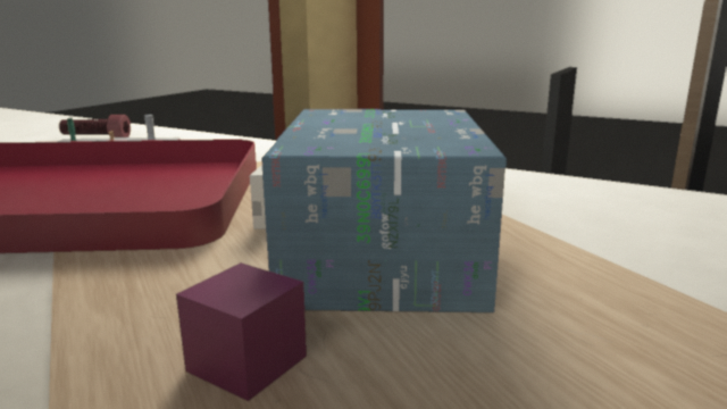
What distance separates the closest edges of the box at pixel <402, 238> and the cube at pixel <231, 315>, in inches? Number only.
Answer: 0.9
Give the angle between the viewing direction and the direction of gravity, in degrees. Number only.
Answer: 72
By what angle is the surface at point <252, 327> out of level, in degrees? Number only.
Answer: 90
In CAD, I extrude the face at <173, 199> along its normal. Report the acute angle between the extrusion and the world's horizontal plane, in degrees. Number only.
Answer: 90
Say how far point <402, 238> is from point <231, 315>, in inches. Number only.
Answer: 3.7
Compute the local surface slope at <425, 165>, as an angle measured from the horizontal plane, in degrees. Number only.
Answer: 90
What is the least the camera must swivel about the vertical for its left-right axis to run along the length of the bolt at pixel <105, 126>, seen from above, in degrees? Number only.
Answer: 3
